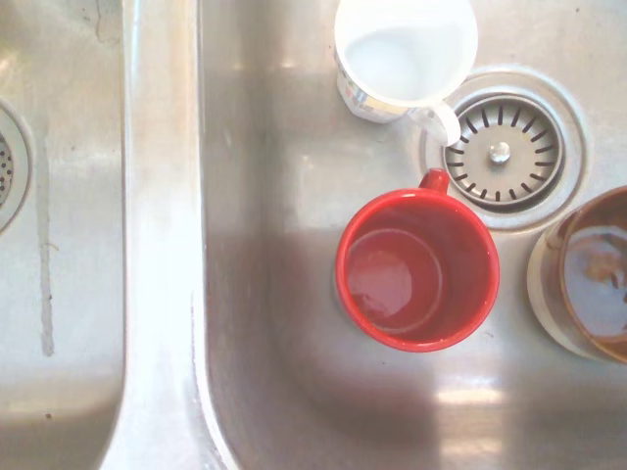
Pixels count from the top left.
Q: What distance separates the red cup near (415,269) from the camera (centimetres)?
A: 43.0
Q: I'd like the distance from the camera to the spot at pixel (603,339). (Unit: centimetres)
A: 42.8
Q: Give me the depth of the white cup near (404,50). (Unit: centimetres)
A: 41.1
Q: How far into the scene is the brown cup near (589,273), counting from the camera (centimetres)?
A: 43.3
